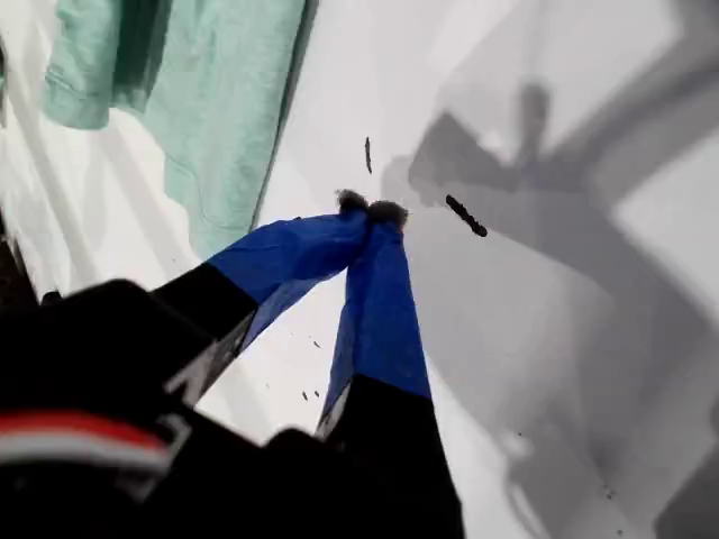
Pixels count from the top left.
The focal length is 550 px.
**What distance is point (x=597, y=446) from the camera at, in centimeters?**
16.4

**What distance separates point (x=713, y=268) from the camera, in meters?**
0.130

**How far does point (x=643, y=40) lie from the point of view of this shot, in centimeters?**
12.9

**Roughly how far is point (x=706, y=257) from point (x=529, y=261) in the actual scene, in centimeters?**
4.6

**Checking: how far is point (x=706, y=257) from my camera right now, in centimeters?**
13.0

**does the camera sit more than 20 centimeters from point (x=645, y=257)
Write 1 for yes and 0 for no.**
0

